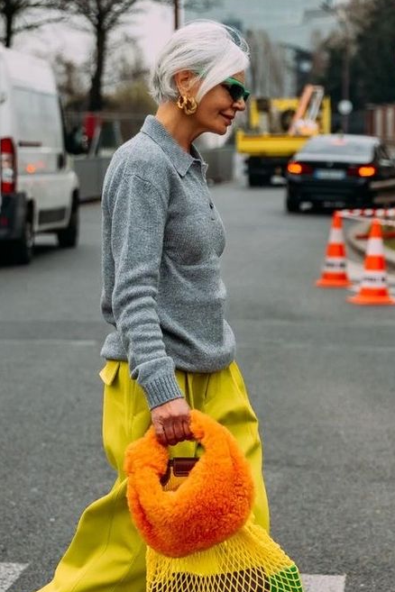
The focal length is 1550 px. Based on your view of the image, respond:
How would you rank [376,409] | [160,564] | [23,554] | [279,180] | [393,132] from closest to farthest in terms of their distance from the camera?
[160,564]
[23,554]
[376,409]
[279,180]
[393,132]

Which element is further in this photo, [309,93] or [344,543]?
[309,93]

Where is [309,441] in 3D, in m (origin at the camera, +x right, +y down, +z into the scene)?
(0.53, 0.68, 7.28)

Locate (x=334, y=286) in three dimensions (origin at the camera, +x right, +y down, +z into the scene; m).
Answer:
(1.31, -0.10, 14.92)

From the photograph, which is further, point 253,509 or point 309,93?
point 309,93

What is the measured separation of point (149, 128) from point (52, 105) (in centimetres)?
1472

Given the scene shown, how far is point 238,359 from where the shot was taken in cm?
986

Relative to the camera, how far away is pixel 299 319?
39.9ft

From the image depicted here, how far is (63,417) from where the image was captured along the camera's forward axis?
25.6 feet

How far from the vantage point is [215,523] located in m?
3.21

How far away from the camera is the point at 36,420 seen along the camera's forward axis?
25.4 ft

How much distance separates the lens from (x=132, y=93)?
64.4m

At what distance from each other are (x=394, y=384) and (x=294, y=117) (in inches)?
1687

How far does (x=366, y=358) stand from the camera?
10088mm

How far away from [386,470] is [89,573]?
3324mm

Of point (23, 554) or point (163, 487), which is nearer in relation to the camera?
point (163, 487)

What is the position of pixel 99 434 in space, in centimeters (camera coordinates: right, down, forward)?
(-46, 66, 738)

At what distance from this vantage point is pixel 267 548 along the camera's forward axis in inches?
131

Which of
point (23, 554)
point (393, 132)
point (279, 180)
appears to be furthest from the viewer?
point (393, 132)

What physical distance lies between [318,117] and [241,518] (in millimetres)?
47592

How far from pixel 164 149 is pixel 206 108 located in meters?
0.13

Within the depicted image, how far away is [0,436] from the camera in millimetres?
7332

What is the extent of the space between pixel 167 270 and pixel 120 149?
0.29m
